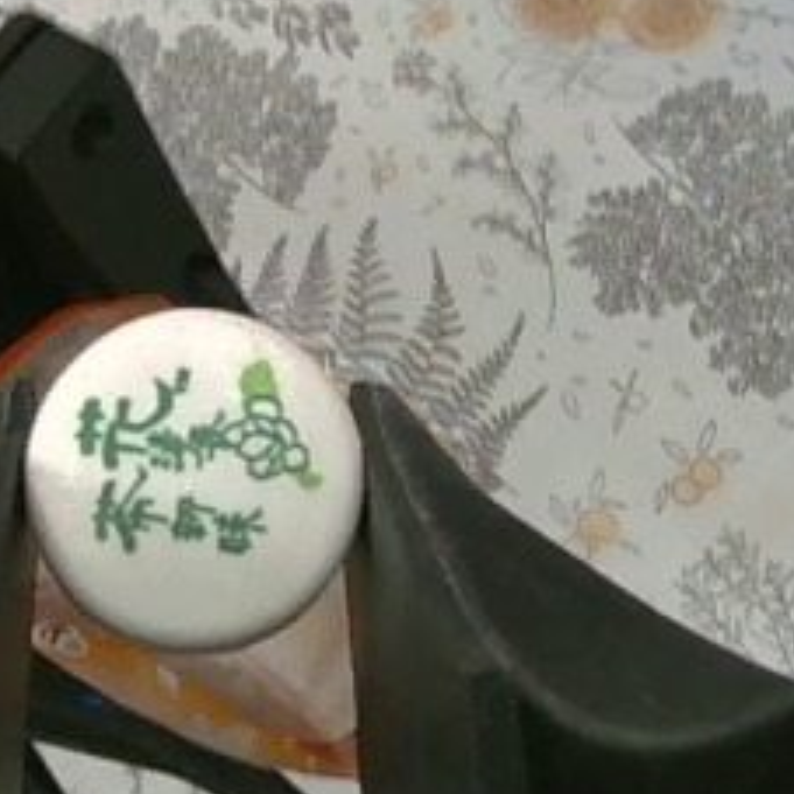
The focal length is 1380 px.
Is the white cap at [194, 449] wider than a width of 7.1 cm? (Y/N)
N

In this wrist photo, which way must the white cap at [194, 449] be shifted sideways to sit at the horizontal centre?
right

